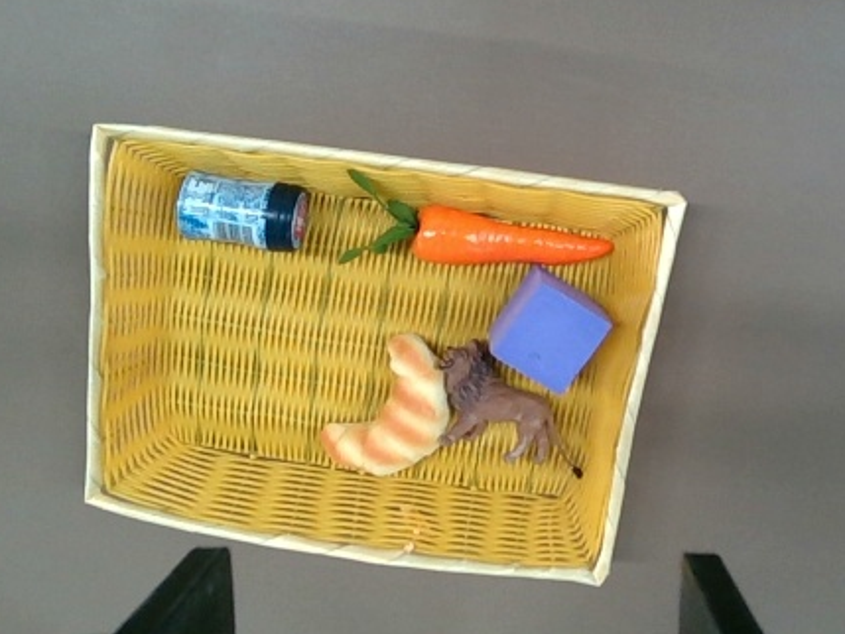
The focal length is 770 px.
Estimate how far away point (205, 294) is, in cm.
58.0
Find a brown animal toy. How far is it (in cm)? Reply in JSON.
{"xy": [501, 410], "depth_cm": 57.4}
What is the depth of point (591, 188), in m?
0.497
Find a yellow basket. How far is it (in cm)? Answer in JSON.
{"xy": [353, 546], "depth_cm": 56.1}
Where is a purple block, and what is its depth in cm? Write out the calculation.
Position in the image: (550, 327)
Opposite edges: (521, 373), (577, 290)
Size in pixels = sqrt((577 - 521)^2 + (373 - 290)^2) = 100 px
Physical size: about 7.1 cm
Distance = focal length * physical size / size in pixels = 770 * 7.1 / 100 = 54.7 cm
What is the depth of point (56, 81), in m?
0.551
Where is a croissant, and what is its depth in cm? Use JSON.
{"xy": [394, 406], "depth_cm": 57.2}
